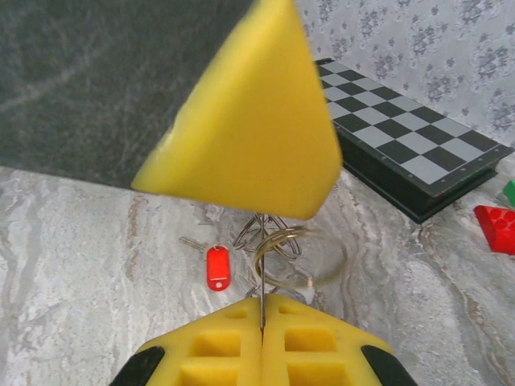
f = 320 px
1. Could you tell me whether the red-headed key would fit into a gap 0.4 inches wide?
no
